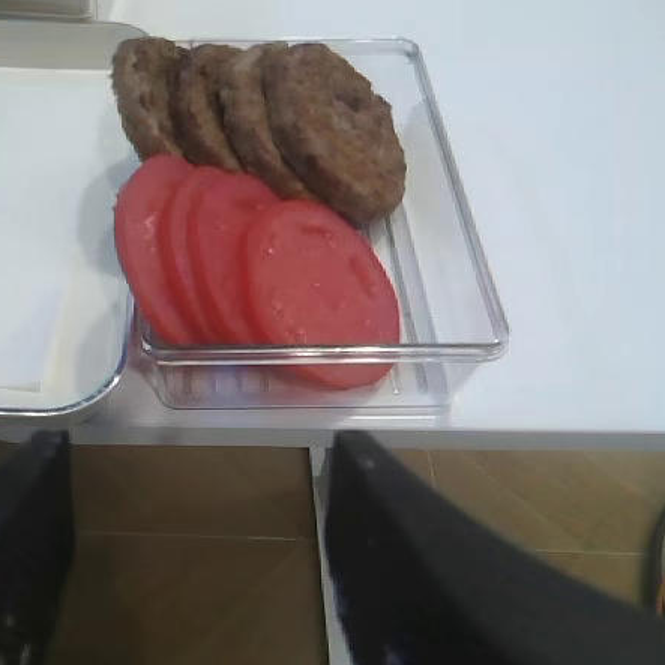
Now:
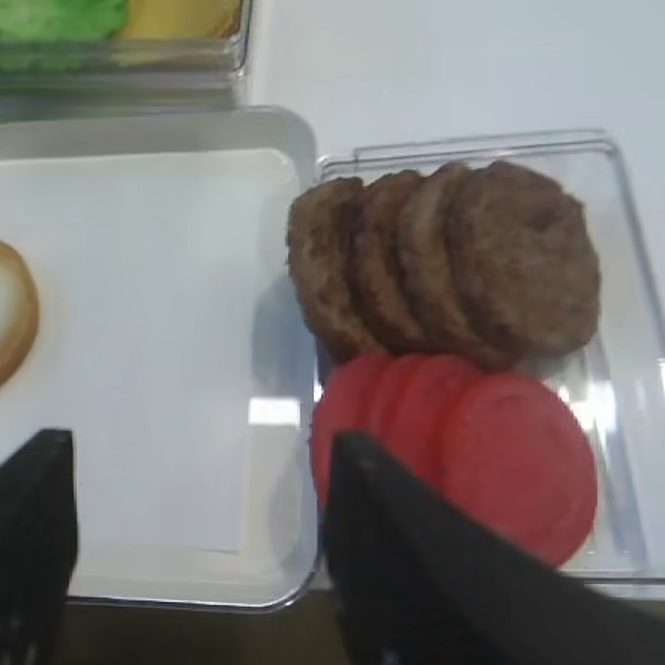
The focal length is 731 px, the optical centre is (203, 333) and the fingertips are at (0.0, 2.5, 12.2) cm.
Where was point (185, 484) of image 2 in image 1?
out of view
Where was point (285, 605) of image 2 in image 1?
[78, 409]
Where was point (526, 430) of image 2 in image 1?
[332, 259]
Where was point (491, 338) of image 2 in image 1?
[302, 175]
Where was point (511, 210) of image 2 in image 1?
[323, 75]
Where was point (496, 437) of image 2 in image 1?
[302, 255]
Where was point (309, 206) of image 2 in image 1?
[137, 40]
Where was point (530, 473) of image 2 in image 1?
[336, 297]
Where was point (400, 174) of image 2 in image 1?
[225, 47]
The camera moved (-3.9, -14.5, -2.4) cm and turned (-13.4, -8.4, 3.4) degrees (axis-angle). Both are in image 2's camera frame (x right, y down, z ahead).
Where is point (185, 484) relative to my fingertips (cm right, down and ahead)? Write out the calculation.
Match in image 1: out of view, so can't triangulate
Depth ≈ 34.6 cm
Right of the camera = (x - centre x) · depth / focal length = (185 - 203) · 34.6 / 731 = -0.9 cm
Down from the camera = (y - centre y) · depth / focal length = (484 - 333) · 34.6 / 731 = 7.1 cm
Offset = (right, down, depth) - fingertips = (-0.9, 7.1, 34.6) - (0.0, 2.5, 12.2) = (-0.9, 4.6, 22.4) cm
Between the fingers? no
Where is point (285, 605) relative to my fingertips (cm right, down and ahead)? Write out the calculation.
Match in image 1: (78, 409)
Lens distortion: small
With the camera's turn undone = (78, 409) rotated by (13.4, 8.4, -3.4) degrees = (186, 241)
Parallax in y = 241 - 605 = -364 px
Pixels from centre = 241 - 333 = -92 px
Depth = (focal length · move down - pixels from centre · move ahead) / parallax = (731 · (-14.5) - (-92) · (-2.4)) / (-364) = (-10599.5 - 220.8) / (-364) = -10820.3 / (-364) = 29.7 cm
Right of the camera = (x - centre x) · depth / focal length = (285 - 203) · 29.7 / 731 = 3.3 cm
Down from the camera = (y - centre y) · depth / focal length = (605 - 333) · 29.7 / 731 = 11.1 cm
Offset = (right, down, depth) - fingertips = (3.3, 11.1, 29.7) - (0.0, 2.5, 12.2) = (3.3, 8.6, 17.5) cm
Between the fingers? no
